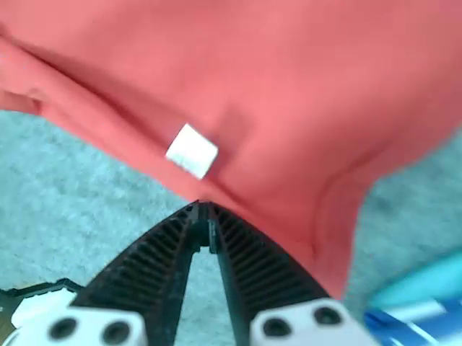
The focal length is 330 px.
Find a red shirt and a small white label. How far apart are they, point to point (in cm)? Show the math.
Red shirt: pixel (289, 93), depth ≈ 12.2 cm
Small white label: pixel (191, 151), depth ≈ 13.8 cm
Difference in the image plane ≈ 4.3 cm
Depth difference = 13.8 - 12.2 = 1.6 cm
Distance = √(difference in the image plane² + depth difference²) = √(4.3² + 1.6²) = 4.6 cm
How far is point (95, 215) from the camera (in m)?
0.181
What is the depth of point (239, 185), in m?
0.150
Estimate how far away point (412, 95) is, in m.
0.116
